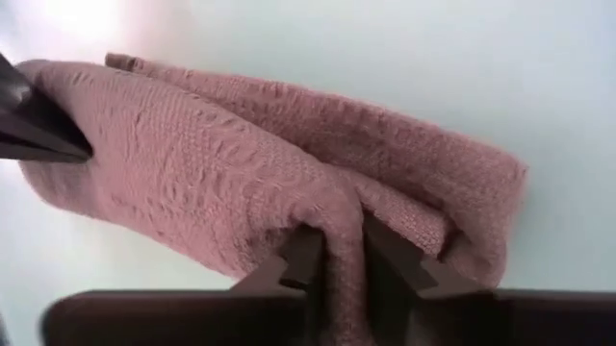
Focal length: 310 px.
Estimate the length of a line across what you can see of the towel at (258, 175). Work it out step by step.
Physical span ≈ 7.5 cm
Edges: (231, 274), (284, 83)
Apparent span = sqrt((284 - 231)^2 + (274 - 83)^2) = 198 px
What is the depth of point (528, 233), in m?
0.11
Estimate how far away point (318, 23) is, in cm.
13.3
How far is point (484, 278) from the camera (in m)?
0.10
